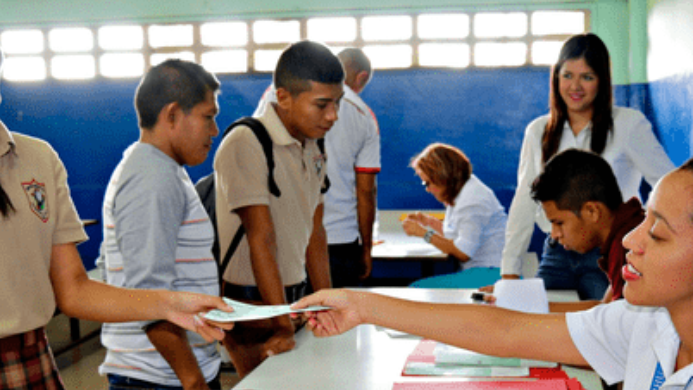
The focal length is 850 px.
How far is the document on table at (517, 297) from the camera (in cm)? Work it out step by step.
Endpoints: (492, 294), (546, 294)
True size ~ 13.7 cm
Size in pixels = 546 - 492 = 54 px
Depth = focal length * true size / size in pixels = 850 * 13.7 / 54 = 215.6 cm
